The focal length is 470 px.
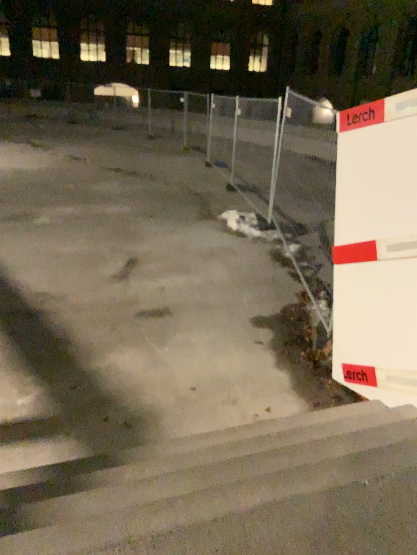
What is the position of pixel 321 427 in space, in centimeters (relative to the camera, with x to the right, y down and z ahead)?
(64, 88, 262)

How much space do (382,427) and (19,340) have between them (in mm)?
3026

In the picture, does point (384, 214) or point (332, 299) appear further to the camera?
point (332, 299)

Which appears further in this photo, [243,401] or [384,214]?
[243,401]

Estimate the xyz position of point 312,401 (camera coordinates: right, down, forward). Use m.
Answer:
(0.79, 0.98, 3.52)

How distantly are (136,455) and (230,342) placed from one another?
6.02 feet

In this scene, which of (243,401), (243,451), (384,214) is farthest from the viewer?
(243,401)

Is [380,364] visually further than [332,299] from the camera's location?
No

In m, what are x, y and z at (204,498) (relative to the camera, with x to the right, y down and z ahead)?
(-0.01, 0.91, 1.86)

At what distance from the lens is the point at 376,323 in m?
3.37

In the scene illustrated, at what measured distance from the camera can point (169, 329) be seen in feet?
14.5

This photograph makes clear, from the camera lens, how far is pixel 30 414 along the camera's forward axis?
10.7 ft

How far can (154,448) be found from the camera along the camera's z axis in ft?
8.79

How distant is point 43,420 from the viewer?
10.5 ft

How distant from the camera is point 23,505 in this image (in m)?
2.05

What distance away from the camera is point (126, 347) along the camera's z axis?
13.5ft

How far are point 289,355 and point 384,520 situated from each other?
2466 millimetres

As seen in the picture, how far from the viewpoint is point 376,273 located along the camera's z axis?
3.34 metres

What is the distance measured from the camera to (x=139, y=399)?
3.49 m

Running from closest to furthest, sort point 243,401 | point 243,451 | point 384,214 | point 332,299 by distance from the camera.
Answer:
point 243,451 → point 384,214 → point 243,401 → point 332,299

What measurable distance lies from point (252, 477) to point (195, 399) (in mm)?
1477

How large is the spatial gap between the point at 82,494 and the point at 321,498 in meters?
1.08

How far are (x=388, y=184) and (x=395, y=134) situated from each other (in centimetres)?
32
